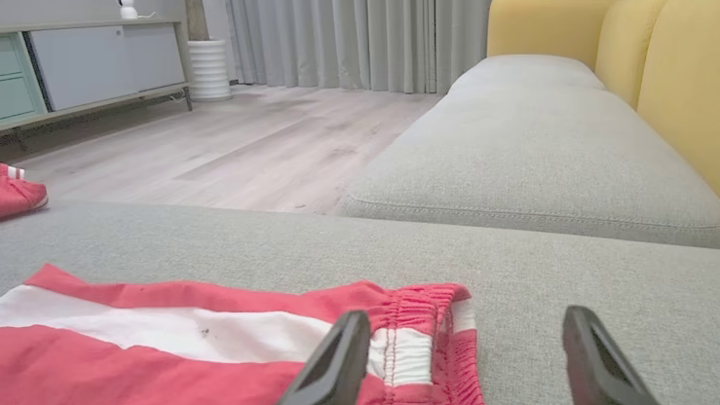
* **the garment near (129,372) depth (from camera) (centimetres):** 22.1
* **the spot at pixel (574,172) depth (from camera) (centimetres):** 64.6
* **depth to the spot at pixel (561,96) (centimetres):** 123.4
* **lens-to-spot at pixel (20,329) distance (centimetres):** 26.1
